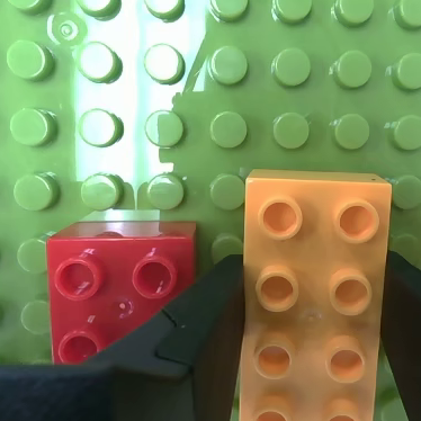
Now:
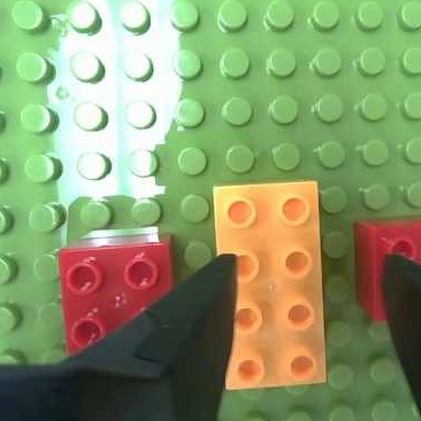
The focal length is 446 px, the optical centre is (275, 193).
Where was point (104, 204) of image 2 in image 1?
[111, 179]
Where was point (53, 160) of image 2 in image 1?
[48, 117]
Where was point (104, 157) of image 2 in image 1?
[114, 117]
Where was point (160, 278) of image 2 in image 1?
[178, 284]
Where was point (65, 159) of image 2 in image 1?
[64, 116]
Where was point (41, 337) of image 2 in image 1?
[25, 341]
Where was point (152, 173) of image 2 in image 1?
[175, 143]
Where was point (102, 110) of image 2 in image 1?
[115, 55]
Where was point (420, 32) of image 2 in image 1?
out of view
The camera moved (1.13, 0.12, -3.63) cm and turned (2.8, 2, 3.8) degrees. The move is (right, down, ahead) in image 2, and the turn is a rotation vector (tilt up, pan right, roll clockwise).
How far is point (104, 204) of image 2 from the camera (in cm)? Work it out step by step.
Same point in image 1: (111, 179)
Lens distortion: small
With the camera's turn undone = (111, 179) rotated by (-2.8, -2, -3.8) degrees = (93, 212)
Disparity in x = 93 - 104 = -11 px
Pixels from centre = 93 - 275 = -182 px
Depth = (focal length * move right - pixels from centre * move ahead) / disparity = (446 * 1.13 - (-182) * (-3.63)) / (-11) = (503.98 - 660.66) / (-11) = -156.68 / (-11) = 14.2 cm
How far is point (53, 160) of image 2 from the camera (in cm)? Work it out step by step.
Same point in image 1: (48, 117)
Lens distortion: small
With the camera's turn undone = (48, 117) rotated by (-2.8, -2, -3.8) degrees = (26, 154)
Disparity in x = 26 - 53 = -27 px
Pixels from centre = 26 - 275 = -249 px
Depth = (focal length * move right - pixels from centre * move ahead) / disparity = (446 * 1.13 - (-249) * (-3.63)) / (-27) = (503.98 - 903.87) / (-27) = -399.89 / (-27) = 14.8 cm
